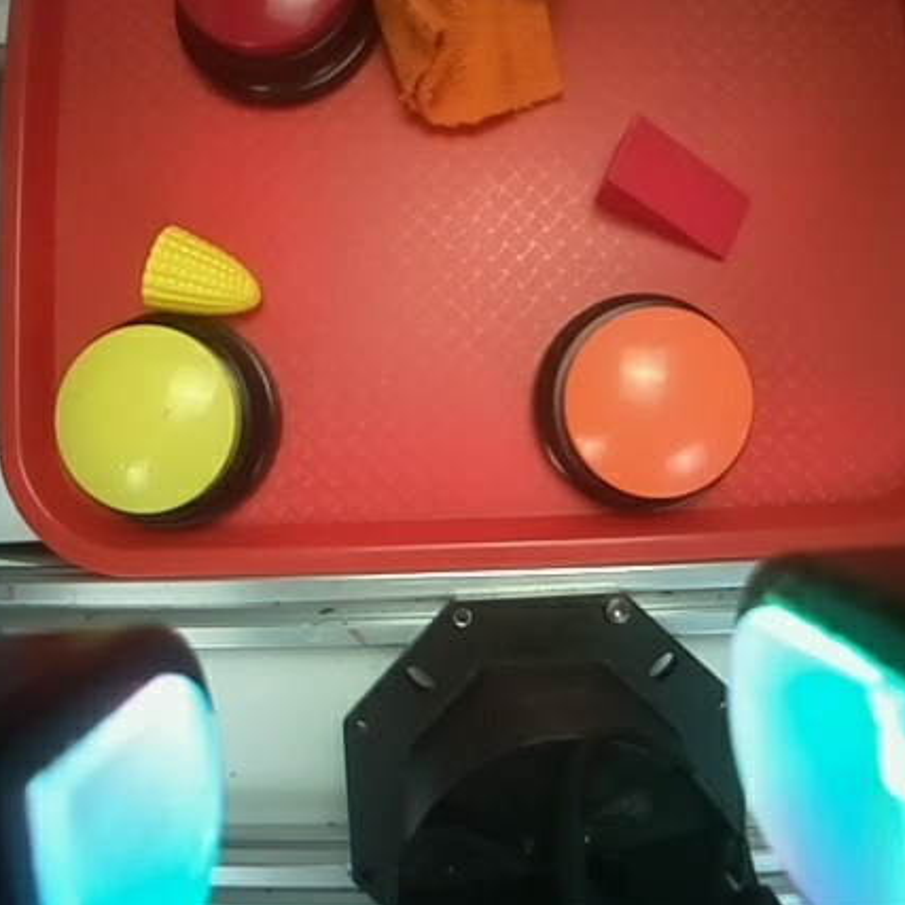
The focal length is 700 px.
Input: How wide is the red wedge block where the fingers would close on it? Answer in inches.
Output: 1.4 inches
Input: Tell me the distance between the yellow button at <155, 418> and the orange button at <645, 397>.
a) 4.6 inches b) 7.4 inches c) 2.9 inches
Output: b
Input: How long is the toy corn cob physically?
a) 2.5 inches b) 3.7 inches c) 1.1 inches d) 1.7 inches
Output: d
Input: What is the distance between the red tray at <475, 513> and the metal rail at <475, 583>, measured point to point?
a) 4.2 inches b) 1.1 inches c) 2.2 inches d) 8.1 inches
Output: b
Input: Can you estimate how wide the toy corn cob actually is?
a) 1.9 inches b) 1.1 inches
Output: b
